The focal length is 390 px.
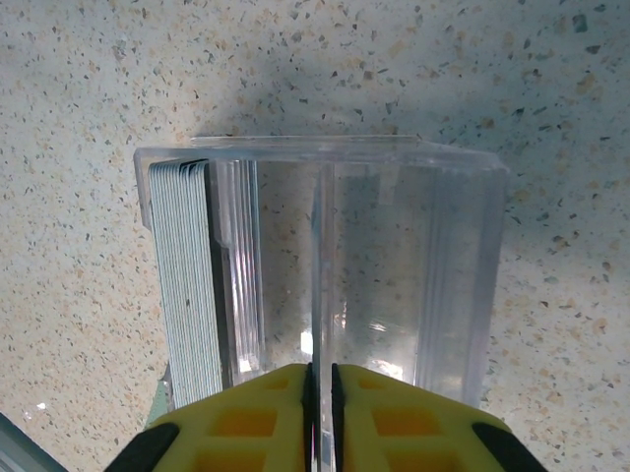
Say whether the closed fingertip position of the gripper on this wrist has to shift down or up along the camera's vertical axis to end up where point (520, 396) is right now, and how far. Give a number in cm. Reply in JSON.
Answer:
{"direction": "down", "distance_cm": 2.0}

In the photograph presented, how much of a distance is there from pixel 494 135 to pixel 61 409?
11.76 inches

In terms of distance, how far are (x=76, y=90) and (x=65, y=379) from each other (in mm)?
177

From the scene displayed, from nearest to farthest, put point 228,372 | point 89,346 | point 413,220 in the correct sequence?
point 228,372, point 413,220, point 89,346

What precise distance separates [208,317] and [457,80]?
0.101 m

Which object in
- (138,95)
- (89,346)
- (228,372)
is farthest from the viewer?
(89,346)

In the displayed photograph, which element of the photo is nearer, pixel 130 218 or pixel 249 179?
pixel 249 179

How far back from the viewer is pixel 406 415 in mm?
70

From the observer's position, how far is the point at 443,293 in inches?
5.28

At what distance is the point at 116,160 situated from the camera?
179mm

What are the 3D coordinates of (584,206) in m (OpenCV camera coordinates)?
(0.079, -0.010, 0.112)

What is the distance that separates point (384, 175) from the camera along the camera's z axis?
5.14 inches

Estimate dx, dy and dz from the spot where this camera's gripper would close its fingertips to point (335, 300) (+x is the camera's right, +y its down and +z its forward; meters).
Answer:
(0.006, -0.012, 0.054)

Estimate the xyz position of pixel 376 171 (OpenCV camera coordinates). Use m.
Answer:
(0.020, -0.023, 0.131)

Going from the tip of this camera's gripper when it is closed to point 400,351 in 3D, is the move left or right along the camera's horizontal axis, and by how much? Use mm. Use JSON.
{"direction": "right", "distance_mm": 30}

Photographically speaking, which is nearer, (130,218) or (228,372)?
(228,372)

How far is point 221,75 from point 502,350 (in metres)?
0.144

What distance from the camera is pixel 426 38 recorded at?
11.8cm

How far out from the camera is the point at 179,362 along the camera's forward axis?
0.364 feet

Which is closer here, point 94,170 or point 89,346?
point 94,170

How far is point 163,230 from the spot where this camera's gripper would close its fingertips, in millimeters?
56

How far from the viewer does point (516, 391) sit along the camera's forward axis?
13.4 cm

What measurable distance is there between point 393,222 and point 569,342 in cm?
6.8

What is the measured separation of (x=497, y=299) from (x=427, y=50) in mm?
83

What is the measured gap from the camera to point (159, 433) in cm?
6.1

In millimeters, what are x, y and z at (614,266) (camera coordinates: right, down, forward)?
(89, 8, 113)

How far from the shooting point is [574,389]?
0.126 meters
